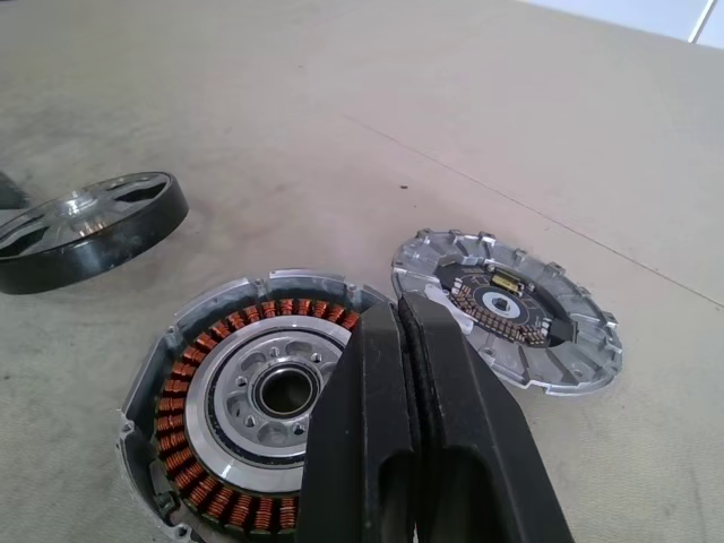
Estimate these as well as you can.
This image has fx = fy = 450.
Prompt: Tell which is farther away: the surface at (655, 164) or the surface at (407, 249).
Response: The surface at (655, 164).

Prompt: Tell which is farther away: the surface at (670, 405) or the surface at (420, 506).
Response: The surface at (670, 405).

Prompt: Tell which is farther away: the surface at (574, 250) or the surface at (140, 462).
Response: The surface at (574, 250).

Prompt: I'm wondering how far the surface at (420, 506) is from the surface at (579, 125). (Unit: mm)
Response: Approximately 310 mm.

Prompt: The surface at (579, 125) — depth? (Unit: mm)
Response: Approximately 303 mm.

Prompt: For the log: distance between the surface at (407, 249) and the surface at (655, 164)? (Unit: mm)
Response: Approximately 191 mm.

